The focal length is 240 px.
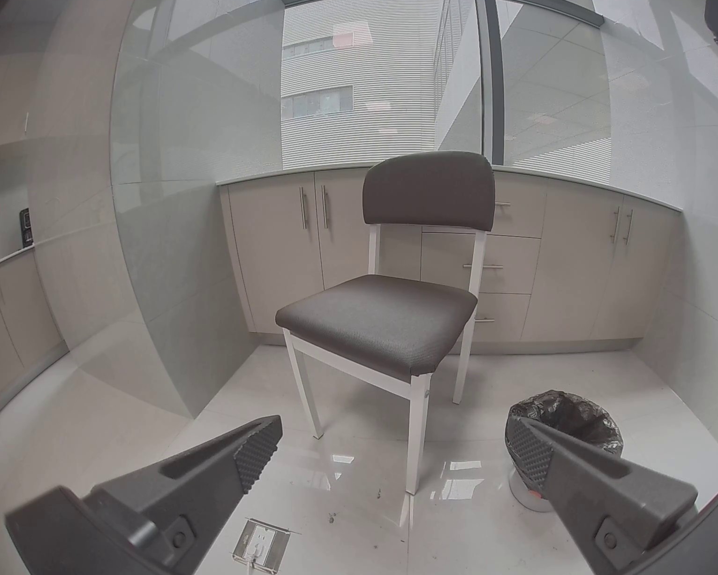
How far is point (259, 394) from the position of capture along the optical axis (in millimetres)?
881

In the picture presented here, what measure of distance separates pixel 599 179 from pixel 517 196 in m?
0.887

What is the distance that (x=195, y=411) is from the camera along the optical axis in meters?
0.755

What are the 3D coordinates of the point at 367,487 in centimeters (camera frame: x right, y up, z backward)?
(0.9, -52.4, -52.2)

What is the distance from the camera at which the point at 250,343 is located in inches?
44.52

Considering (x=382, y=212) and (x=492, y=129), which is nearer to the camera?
(x=382, y=212)

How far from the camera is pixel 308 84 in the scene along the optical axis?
1.158 metres

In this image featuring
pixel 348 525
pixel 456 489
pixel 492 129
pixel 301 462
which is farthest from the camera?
pixel 492 129

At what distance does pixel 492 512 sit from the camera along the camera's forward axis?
0.393m

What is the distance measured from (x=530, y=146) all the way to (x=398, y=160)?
0.917m

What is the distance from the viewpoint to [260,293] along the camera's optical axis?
3.388ft

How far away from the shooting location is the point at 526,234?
0.739 meters

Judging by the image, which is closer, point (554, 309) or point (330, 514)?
point (330, 514)

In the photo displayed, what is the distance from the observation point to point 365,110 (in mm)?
1150

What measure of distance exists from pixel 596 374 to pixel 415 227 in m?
1.051

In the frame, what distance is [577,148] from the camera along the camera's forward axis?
0.899m

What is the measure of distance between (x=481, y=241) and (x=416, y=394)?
0.429 m

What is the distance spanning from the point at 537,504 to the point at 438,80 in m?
1.759

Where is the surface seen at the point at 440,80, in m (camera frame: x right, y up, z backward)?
(0.390, 1.101, -1.005)

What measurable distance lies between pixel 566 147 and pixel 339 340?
150.6 centimetres

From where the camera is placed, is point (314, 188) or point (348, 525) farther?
point (314, 188)

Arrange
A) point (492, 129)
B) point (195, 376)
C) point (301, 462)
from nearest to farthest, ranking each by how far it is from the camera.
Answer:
point (301, 462)
point (195, 376)
point (492, 129)

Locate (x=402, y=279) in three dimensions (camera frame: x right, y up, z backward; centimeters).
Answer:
(12.7, 2.4, -70.7)
